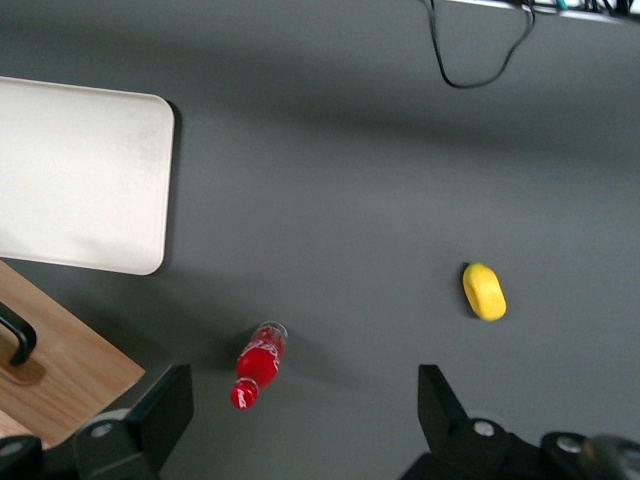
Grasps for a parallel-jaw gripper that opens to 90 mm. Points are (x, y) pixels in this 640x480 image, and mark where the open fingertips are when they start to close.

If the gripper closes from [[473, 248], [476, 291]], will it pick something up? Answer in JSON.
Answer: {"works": false, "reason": "finger_hits_object"}

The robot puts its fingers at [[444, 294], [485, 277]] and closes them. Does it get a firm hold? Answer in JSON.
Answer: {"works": false, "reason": "finger_hits_object"}

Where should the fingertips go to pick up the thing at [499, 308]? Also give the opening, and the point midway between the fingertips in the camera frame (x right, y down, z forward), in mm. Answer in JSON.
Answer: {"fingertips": [[460, 297], [500, 283]], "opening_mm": 62, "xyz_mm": [230, 74, 567]}

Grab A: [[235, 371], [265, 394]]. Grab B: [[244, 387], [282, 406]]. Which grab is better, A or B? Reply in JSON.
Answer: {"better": "A", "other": "finger_hits_object"}

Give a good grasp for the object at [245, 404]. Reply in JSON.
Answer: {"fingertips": [[228, 377], [267, 394]]}

